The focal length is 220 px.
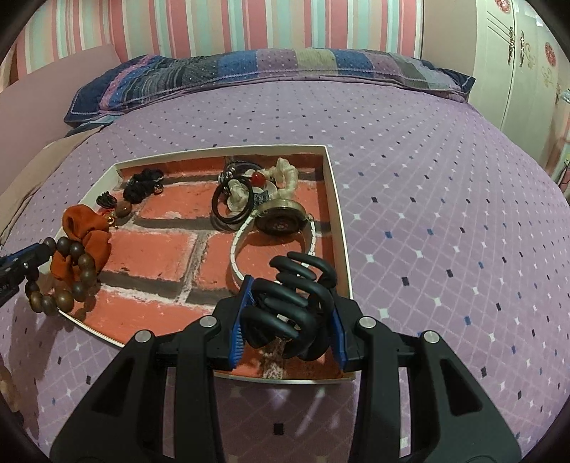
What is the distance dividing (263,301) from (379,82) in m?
1.02

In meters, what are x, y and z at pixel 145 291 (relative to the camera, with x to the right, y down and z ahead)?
(-0.122, 0.057, 0.160)

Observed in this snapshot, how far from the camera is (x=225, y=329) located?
0.07 meters

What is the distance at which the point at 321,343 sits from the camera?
0.308ft

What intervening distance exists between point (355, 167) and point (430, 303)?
19.9 cm

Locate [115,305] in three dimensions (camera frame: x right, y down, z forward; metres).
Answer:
(-0.154, 0.072, 0.148)

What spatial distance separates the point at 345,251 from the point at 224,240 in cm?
11.0

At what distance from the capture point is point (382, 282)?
163 mm

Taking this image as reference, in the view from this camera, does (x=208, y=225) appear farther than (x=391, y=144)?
No

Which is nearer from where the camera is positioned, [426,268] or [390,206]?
[426,268]

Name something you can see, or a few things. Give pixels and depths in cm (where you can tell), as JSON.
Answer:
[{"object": "orange scrunchie", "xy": [84, 232]}, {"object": "white-rimmed tray", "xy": [335, 199], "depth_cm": 18.4}, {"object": "white-strapped watch", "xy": [281, 221], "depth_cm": 17.5}, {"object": "brown wooden bead bracelet", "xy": [77, 285]}]

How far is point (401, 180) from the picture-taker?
26.0 cm

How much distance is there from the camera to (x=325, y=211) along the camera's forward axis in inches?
8.63

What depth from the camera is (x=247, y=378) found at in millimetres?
94

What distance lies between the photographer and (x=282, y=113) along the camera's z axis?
42.8cm

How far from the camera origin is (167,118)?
0.52 m

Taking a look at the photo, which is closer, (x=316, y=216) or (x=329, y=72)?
(x=316, y=216)

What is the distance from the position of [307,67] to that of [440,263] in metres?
0.88
